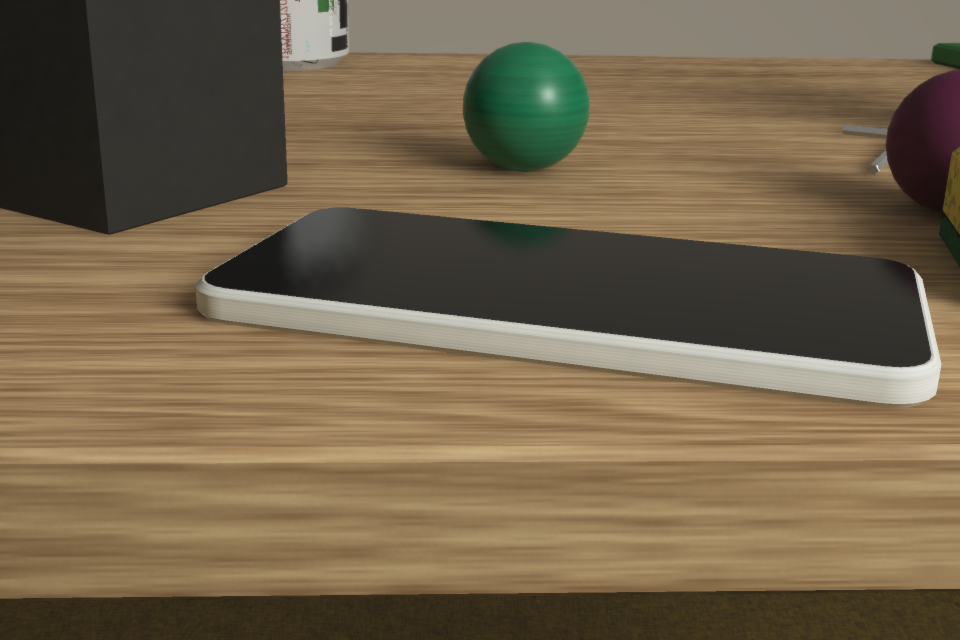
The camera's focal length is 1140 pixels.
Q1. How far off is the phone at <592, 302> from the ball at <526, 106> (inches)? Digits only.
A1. 5.5

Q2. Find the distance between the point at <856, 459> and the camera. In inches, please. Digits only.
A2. 7.7

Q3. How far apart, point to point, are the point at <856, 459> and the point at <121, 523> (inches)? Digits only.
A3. 5.0

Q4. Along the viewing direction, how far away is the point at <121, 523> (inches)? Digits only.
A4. 7.6

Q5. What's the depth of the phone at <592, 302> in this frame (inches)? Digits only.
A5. 9.4

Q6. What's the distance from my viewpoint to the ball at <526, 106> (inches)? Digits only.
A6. 14.3

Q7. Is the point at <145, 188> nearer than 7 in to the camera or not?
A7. No.

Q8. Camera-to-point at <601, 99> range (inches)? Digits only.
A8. 21.0

